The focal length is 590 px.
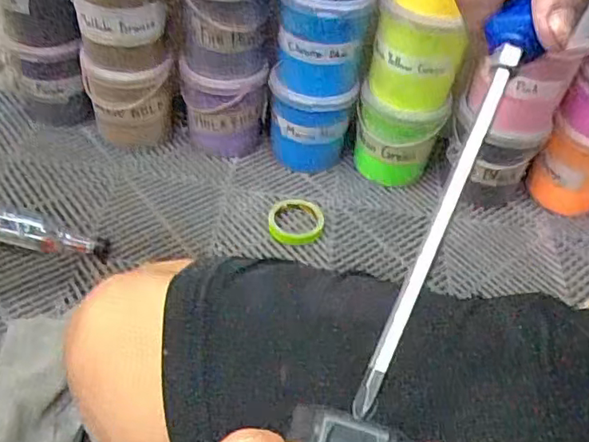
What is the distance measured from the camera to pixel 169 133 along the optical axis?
110.6 centimetres

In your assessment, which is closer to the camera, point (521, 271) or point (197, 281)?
point (197, 281)

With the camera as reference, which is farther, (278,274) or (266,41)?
(266,41)

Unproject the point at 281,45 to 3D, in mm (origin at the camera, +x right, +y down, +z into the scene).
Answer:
(-21, -285, 950)

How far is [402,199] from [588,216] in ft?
1.128

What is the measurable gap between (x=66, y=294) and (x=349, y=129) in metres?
0.555

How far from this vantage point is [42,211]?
98.5 centimetres

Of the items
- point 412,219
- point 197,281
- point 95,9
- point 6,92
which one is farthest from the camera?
point 6,92

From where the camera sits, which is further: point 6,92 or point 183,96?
point 6,92

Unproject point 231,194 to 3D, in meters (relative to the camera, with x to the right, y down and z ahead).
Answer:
(-0.114, -0.049, 1.070)

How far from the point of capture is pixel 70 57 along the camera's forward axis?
41.44 inches

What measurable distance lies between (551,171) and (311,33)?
485mm

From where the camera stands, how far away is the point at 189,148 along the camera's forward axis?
1108 millimetres

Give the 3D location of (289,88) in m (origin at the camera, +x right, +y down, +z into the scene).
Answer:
(-0.009, -0.229, 1.009)

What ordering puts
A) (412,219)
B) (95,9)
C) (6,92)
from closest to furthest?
(95,9), (412,219), (6,92)

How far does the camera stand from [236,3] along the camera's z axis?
91.9cm

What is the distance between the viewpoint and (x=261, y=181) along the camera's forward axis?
109.6 centimetres

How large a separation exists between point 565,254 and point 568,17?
906mm

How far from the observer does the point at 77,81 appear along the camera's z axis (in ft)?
3.583

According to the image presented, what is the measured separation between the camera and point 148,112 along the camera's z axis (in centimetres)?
107.3

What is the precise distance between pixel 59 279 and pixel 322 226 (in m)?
0.429

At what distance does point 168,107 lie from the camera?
106.7cm

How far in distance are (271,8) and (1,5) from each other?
477mm
